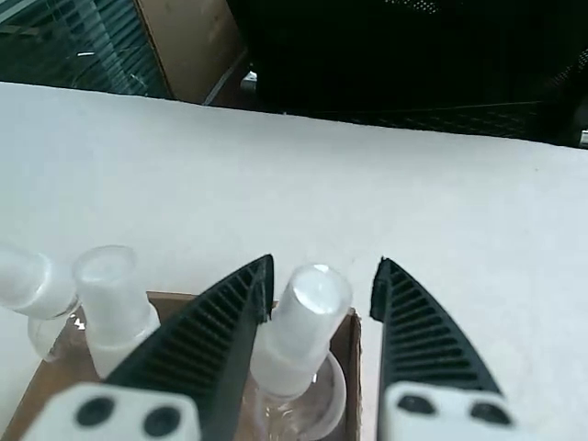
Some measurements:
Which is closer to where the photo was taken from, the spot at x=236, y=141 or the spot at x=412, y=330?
The spot at x=412, y=330
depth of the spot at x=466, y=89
Roughly 49.1cm
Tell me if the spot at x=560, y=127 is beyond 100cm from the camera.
No
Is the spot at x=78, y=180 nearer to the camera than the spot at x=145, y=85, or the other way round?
The spot at x=78, y=180
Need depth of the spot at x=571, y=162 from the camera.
Roughly 39.1cm
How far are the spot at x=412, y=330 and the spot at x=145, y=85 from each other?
Roughly 126.8cm
